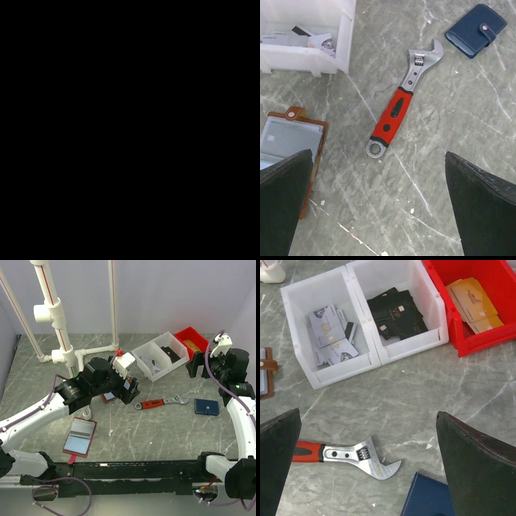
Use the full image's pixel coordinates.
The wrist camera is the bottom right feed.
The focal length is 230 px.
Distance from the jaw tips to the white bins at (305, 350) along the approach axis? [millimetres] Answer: around 214 millimetres
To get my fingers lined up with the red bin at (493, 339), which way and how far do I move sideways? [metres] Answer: right by 0.19 metres
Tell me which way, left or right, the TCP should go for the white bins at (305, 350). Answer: left
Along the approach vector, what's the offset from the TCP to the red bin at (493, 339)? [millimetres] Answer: around 219 millimetres
